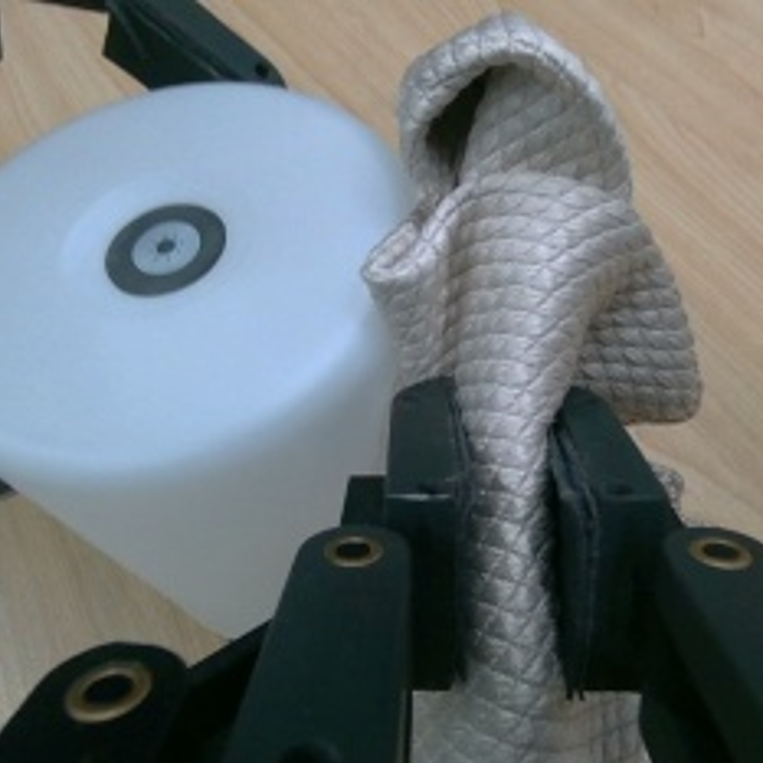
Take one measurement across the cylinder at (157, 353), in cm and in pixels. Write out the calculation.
Actual span ≈ 8.1 cm
Edges: (46, 507), (335, 110)
Span in the image = sqrt((335 - 46)^2 + (507 - 110)^2) = 491 px
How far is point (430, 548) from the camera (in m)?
0.075
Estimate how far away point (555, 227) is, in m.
0.091
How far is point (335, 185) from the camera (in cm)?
11.8
